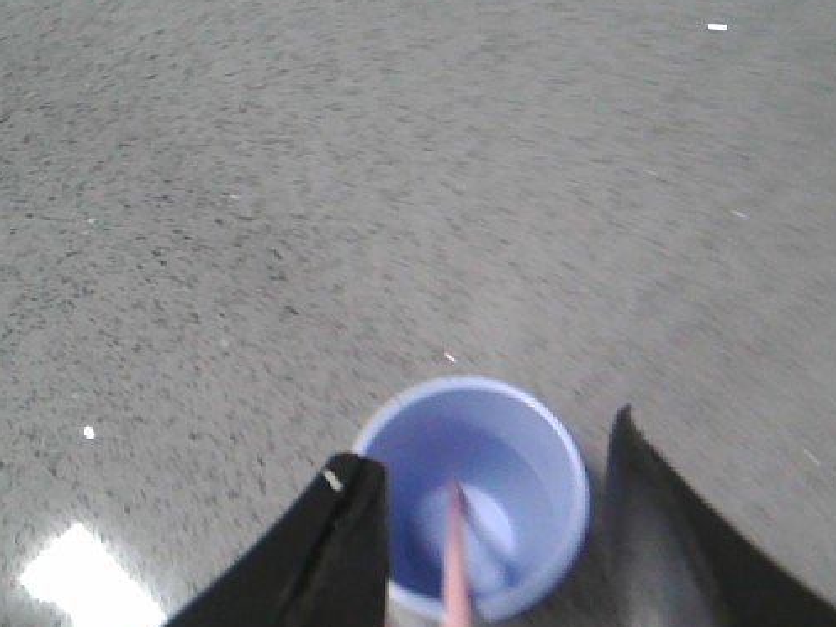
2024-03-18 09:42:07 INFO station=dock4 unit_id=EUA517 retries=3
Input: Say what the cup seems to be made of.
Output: It seems to be made of plastic.
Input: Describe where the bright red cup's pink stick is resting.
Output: The cup is blue, not red; the stick is inside it.
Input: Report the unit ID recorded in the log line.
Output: EUA517
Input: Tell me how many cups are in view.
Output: Just one
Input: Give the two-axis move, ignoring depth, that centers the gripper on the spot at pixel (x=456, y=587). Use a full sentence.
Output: Depth aside, aligning with the spot at pixel (x=456, y=587) needs a move of 0.9 cm left and 8.8 cm down.
